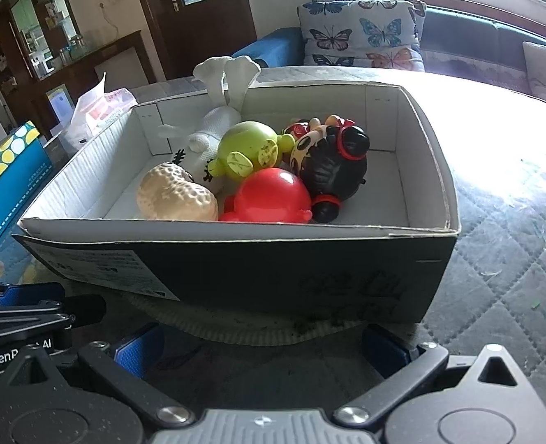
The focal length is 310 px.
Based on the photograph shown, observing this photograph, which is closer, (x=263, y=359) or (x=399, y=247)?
(x=399, y=247)

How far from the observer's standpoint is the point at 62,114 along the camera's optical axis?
2963 millimetres

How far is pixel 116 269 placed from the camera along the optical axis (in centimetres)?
15.9

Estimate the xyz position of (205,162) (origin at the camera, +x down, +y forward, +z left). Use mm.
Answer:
(-46, 227, 51)

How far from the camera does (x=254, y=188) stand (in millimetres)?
183

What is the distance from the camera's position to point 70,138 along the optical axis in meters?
0.385

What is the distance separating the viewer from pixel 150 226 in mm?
135

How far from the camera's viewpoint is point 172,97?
0.289m

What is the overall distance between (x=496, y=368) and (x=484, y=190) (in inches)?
8.21

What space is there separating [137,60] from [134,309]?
2593 mm

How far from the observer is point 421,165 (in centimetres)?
17.7

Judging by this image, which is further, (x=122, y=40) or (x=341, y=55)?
(x=122, y=40)

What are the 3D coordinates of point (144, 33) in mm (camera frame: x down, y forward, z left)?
(-1540, 1947, 997)

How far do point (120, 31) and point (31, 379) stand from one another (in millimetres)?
2776

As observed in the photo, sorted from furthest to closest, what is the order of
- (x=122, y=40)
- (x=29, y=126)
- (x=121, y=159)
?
(x=122, y=40) > (x=29, y=126) > (x=121, y=159)

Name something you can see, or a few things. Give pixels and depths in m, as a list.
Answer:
- pale round mat (246, 324): 0.171 m

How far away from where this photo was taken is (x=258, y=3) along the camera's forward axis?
1.610 m

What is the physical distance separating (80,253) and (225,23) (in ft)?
7.667
